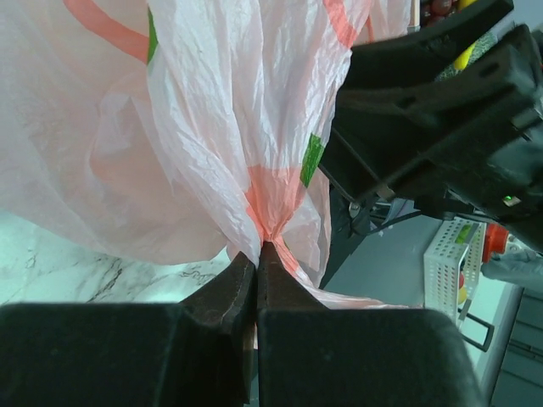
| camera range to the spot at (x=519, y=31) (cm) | 15 |
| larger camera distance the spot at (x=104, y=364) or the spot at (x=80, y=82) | spot at (x=80, y=82) |
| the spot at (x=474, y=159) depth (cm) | 15 |
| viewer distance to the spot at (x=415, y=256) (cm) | 75 |
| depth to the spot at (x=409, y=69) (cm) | 19 |
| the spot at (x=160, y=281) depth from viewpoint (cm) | 27 |
